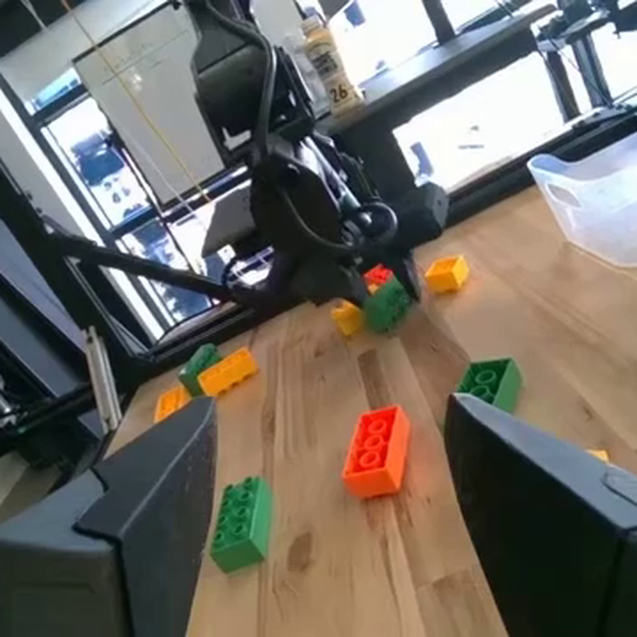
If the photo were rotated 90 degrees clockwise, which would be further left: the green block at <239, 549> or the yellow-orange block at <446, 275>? The green block
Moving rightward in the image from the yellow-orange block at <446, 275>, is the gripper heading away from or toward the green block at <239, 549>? Away from
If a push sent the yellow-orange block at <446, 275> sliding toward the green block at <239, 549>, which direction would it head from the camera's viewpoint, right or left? Left
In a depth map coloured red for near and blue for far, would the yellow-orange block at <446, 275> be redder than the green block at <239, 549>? No
